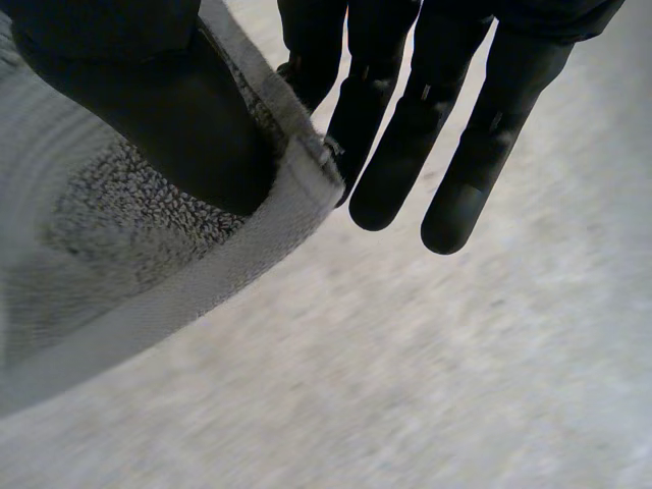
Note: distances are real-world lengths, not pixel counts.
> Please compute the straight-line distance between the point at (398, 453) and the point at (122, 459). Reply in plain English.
Straight-line distance, the point at (398, 453) to the point at (122, 459): 37 cm.
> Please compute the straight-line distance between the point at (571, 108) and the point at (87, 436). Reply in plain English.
Straight-line distance, the point at (571, 108) to the point at (87, 436): 99 cm.
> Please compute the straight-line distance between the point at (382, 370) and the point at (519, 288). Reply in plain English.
Straight-line distance, the point at (382, 370) to the point at (519, 288): 30 cm.
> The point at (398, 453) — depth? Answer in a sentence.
The camera is separated from the point at (398, 453) by 59 cm.
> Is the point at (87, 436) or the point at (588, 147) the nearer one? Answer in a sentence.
In this photo, of the point at (87, 436) and the point at (588, 147), the one closer to the camera is the point at (87, 436).
